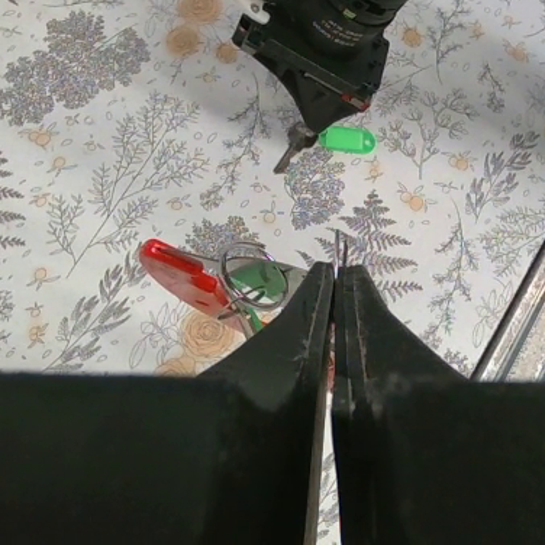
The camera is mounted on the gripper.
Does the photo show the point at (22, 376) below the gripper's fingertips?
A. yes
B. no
A
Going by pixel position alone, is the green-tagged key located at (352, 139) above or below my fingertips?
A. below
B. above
B
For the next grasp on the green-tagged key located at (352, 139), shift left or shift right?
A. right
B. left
A
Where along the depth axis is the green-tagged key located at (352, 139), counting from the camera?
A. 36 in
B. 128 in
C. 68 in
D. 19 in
D
